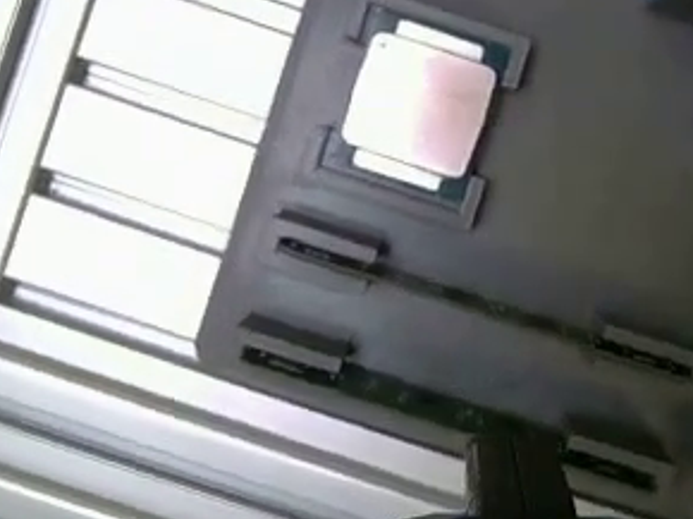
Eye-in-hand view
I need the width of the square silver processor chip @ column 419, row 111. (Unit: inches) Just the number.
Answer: 1.7
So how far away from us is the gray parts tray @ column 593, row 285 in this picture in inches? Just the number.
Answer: 12.4
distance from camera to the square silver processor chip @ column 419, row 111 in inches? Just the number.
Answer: 11.8
